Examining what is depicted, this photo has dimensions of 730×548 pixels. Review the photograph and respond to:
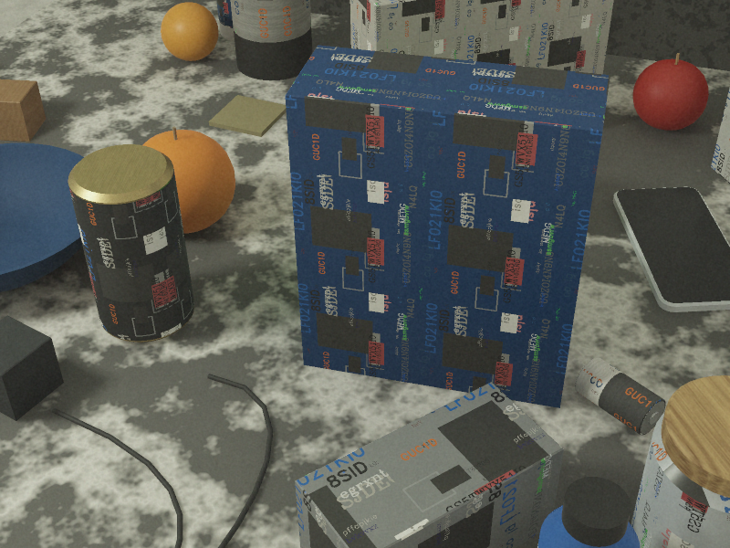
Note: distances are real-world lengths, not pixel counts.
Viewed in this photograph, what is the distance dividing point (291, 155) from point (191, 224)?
0.211m

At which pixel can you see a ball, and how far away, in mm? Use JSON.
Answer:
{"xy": [189, 31], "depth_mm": 982}

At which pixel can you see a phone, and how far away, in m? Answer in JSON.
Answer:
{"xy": [677, 247], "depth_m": 0.757}

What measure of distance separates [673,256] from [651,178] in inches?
4.61

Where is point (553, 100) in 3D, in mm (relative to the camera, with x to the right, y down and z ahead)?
(100, -92, 540)

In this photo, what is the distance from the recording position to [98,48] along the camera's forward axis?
3.430 feet

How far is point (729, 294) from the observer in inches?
28.10

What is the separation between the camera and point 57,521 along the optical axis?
1.894 feet

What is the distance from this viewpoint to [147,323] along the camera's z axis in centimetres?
67.9

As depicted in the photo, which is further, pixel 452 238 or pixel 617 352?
pixel 617 352

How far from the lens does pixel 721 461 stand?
0.467 m

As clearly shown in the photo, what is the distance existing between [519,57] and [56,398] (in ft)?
1.479

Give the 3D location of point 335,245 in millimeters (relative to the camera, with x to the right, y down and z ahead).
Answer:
(-18, -17, 604)

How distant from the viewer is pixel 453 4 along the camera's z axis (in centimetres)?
78.0

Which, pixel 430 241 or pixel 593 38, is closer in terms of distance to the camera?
pixel 430 241

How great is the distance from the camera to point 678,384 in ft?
2.153

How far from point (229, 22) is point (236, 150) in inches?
8.57

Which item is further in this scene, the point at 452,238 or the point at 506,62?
the point at 506,62

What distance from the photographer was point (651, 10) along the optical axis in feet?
3.873
